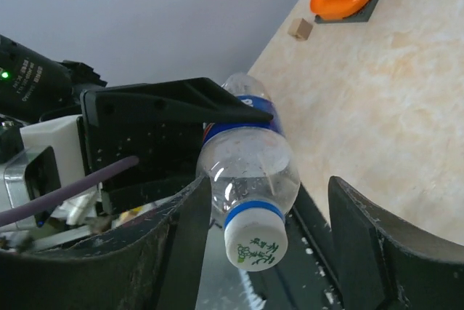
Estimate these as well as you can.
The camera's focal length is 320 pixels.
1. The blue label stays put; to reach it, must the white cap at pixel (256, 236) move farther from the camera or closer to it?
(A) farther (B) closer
A
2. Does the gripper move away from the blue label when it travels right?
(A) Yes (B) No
A
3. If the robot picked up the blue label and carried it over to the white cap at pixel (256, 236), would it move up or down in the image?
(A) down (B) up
A
